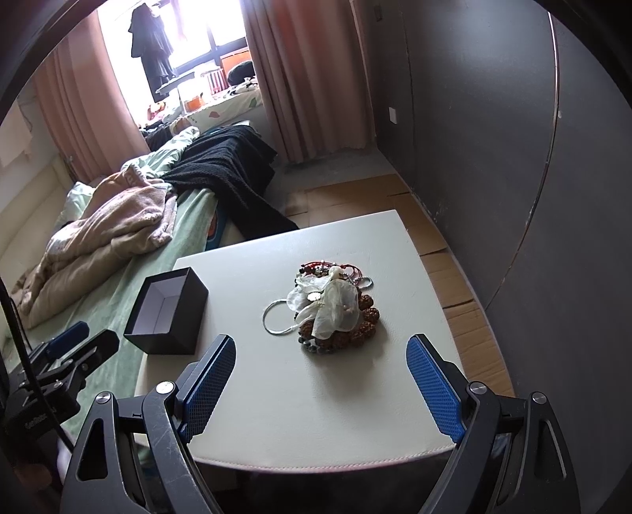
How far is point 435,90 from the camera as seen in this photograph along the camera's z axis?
0.611 metres

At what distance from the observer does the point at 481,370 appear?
1.803 feet

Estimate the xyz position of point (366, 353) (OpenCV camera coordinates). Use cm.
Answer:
(5.1, 8.9, 25.1)

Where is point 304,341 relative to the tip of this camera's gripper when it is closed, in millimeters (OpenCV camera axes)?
(-19, 44, 143)

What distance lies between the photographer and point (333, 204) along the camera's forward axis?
4.066 feet

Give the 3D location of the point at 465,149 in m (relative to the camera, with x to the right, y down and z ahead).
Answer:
(0.451, -0.376, 0.588)

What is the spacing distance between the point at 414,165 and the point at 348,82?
0.721 meters

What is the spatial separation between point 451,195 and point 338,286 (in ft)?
2.454

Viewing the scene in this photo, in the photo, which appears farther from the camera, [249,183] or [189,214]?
[249,183]

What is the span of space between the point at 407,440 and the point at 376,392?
6.2 cm

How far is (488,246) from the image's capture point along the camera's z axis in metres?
0.603

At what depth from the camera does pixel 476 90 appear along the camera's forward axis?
16.23 inches

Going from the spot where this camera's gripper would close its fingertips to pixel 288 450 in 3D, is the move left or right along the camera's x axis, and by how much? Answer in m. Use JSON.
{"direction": "left", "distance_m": 0.032}

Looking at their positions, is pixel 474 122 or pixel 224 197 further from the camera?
pixel 224 197

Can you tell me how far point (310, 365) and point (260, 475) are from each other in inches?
5.46

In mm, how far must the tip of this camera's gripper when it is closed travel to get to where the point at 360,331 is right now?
134

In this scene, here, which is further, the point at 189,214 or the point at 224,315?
the point at 189,214

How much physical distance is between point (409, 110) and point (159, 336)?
1.193 meters

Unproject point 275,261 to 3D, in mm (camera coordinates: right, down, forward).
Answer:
(-69, -16, 379)

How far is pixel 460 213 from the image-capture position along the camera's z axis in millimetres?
734

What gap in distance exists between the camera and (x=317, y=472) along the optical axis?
171mm

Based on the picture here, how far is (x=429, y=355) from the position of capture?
0.294ft

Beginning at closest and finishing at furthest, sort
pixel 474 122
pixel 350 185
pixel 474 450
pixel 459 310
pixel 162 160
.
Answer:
pixel 474 450
pixel 474 122
pixel 459 310
pixel 162 160
pixel 350 185

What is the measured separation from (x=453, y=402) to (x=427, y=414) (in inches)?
6.58

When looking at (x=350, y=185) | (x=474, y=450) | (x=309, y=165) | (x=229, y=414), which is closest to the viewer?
(x=474, y=450)

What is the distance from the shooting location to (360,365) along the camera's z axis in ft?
0.799

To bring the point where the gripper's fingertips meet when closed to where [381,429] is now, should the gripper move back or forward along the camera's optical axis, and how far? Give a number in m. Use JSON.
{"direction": "forward", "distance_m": 0.062}
